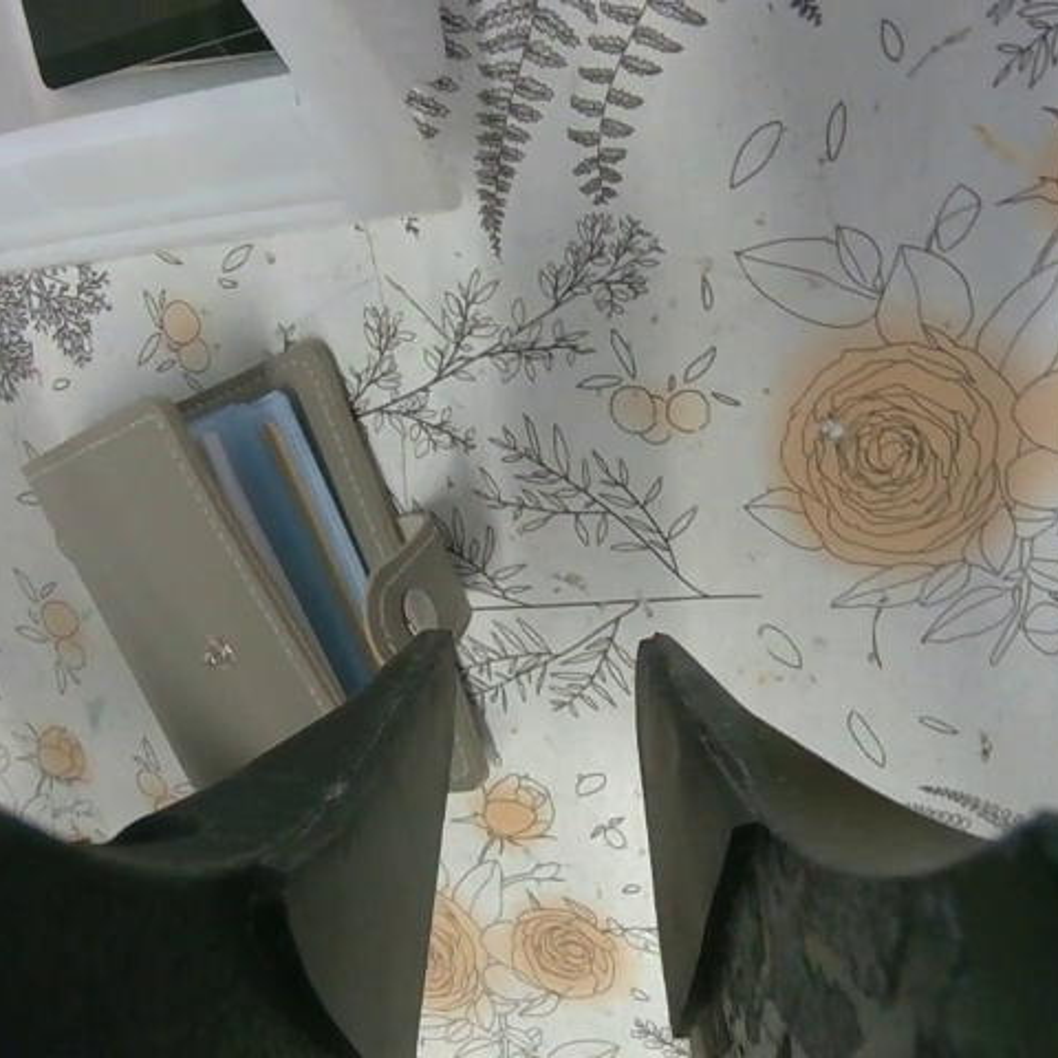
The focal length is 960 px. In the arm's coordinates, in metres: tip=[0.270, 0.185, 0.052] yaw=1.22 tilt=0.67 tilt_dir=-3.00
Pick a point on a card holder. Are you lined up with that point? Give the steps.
Card holder: at (239, 684)
Going straight down, the gripper lands at: (629, 563)
Gap right in the picture ≈ -0.080 m
Gap up in the picture ≈ -0.028 m
Picture right, in the arm's axes = (cos(yaw), sin(yaw)) = (cos(1.22), sin(1.22)) = (0.344, 0.939)
Picture up, in the arm's axes = (-sin(yaw), cos(yaw)) = (-0.939, 0.344)
Move = gap right × picture right + gap up × picture up = -0.080 × (0.344, 0.939) + (-0.028) × (-0.939, 0.344) = (-0.001, -0.085) m
Target = tip + move = (0.270, 0.185) + (-0.001, -0.085) = (0.269, 0.100) m
Length of the move = √((-0.001)² + (-0.085)²) = 0.085 m
Lined up (within 0.02 m)? 0.085 ≥ 0.02, so no
